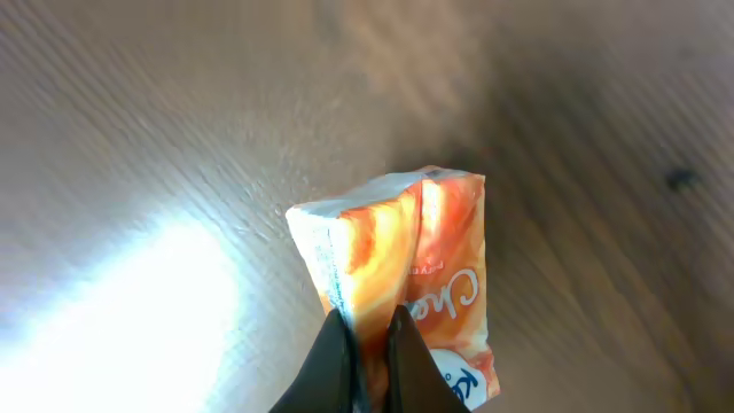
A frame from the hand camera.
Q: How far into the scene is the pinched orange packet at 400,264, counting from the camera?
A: 8.7 centimetres
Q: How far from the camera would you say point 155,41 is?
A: 15.4 centimetres
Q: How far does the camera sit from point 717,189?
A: 18.5 centimetres
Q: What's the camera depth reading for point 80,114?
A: 15.1 centimetres
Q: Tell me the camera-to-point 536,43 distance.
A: 17.4 centimetres
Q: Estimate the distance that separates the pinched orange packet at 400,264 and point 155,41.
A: 14.3 centimetres
